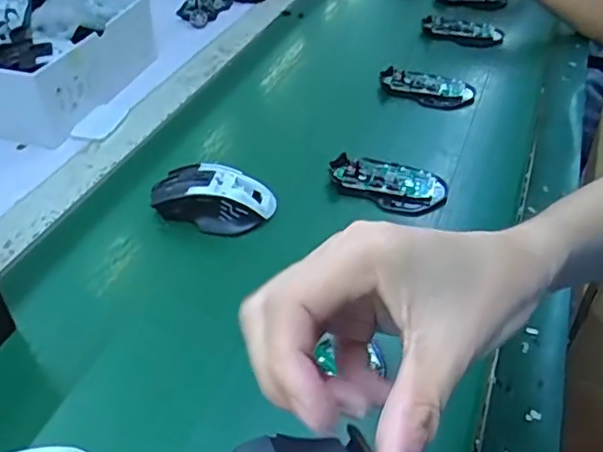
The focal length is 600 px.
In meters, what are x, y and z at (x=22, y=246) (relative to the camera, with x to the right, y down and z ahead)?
(-0.249, 0.018, 0.537)

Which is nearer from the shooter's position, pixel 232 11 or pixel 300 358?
pixel 300 358

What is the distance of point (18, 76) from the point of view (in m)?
0.604

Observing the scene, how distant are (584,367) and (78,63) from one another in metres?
0.599

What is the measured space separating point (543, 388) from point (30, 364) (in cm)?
38.4

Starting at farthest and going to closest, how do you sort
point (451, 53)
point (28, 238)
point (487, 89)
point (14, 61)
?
1. point (451, 53)
2. point (487, 89)
3. point (14, 61)
4. point (28, 238)

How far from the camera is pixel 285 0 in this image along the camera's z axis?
103.4cm

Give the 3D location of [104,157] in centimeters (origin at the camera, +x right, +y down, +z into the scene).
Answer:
(-21.0, -7.3, 64.3)

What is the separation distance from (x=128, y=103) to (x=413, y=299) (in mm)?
594

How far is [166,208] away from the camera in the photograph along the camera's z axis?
21.77 inches

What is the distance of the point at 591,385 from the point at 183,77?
580 millimetres

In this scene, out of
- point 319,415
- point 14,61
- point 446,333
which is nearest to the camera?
point 319,415

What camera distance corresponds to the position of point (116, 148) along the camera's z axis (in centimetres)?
65.3

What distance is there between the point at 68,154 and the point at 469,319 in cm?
54.9

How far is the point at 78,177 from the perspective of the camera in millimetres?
620

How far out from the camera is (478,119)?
0.697 m

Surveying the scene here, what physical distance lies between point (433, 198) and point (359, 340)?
14.00 inches

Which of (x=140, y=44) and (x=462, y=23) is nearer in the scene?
(x=140, y=44)

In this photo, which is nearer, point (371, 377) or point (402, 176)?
point (371, 377)

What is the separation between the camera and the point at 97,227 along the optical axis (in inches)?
40.37

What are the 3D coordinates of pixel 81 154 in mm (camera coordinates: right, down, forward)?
(-238, -77, 651)

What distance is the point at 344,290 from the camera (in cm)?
19.9

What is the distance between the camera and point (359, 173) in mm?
592
